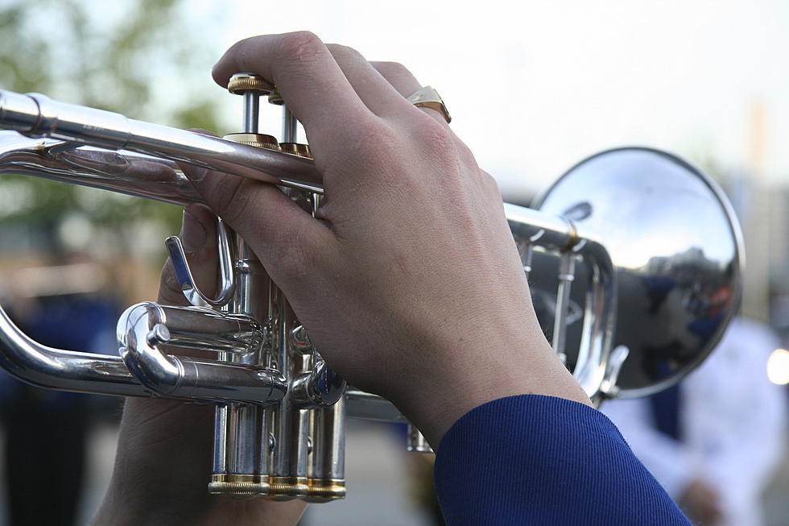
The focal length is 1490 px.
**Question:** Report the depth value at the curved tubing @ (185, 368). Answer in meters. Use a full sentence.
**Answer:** The camera is separated from the curved tubing @ (185, 368) by 0.537 m.

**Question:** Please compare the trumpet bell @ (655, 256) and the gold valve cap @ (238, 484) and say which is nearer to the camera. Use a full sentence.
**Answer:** When the trumpet bell @ (655, 256) and the gold valve cap @ (238, 484) are compared by distance to the camera, the closer is the gold valve cap.

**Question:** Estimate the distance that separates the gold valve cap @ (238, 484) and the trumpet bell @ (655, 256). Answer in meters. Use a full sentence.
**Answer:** The vector from the gold valve cap @ (238, 484) to the trumpet bell @ (655, 256) has a length of 0.305 m.

